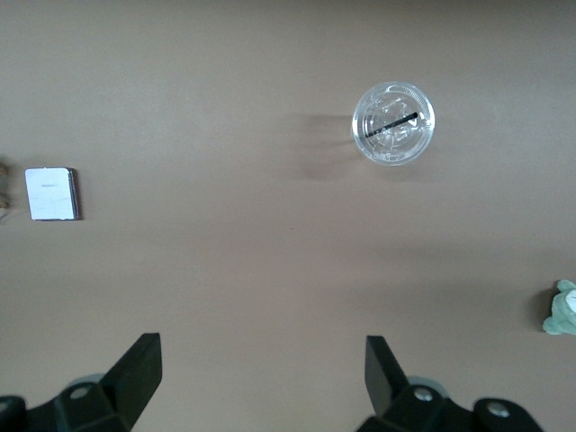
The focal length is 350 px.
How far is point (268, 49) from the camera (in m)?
0.539
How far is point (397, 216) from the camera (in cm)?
57.4
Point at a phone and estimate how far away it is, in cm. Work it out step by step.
Pixel: (51, 193)
Opposite edges: (49, 167), (54, 221)
Apparent size = √((54 − 49)² + (221 − 167)²) = 54 px
Real size ≈ 8.8 cm
Distance = focal length × real size ÷ apparent size = 350 × 8.8 ÷ 54 = 57.0 cm
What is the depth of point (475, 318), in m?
0.597
